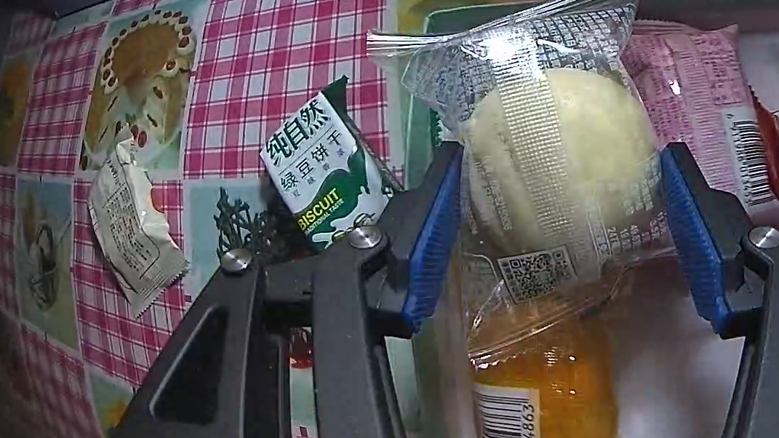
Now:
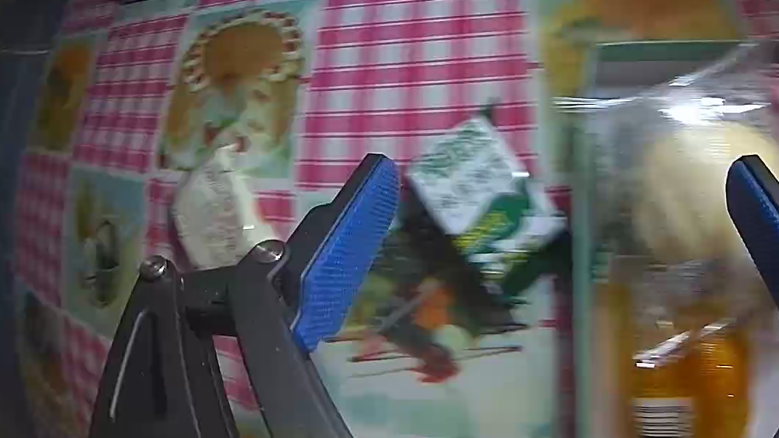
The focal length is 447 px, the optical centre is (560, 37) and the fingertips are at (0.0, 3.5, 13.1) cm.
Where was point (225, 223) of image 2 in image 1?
[124, 213]
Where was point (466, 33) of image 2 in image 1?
[331, 15]
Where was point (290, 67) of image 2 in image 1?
[182, 62]
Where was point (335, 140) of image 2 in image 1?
[216, 128]
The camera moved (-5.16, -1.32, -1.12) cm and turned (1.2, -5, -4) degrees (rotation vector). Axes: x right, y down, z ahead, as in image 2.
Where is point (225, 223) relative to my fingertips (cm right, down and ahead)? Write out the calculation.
In image 1: (124, 213)
Lens distortion: too large to triangulate
Estimated depth: about 15.7 cm
Right of the camera: about -16.2 cm
Down from the camera: about 9.0 cm
From the fingertips = (right, down, depth) - fingertips = (-16.2, 9.0, 15.7) - (0.0, 3.5, 13.1) = (-16.2, 5.5, 2.6) cm
Would the fingertips close on that exact spot? no
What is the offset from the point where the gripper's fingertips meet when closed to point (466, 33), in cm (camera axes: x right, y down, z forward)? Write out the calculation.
In image 1: (331, 15)
Lens distortion: too large to triangulate
Estimated depth: about 23.5 cm
Right of the camera = (x - centre x) * depth / focal length = (466 - 560) * 23.5 / 447 = -4.9 cm
Down from the camera = (y - centre y) * depth / focal length = (33 - 37) * 23.5 / 447 = -0.2 cm
From the fingertips = (right, down, depth) - fingertips = (-4.9, -0.2, 23.5) - (0.0, 3.5, 13.1) = (-4.9, -3.7, 10.4) cm
Would the fingertips close on that exact spot? no
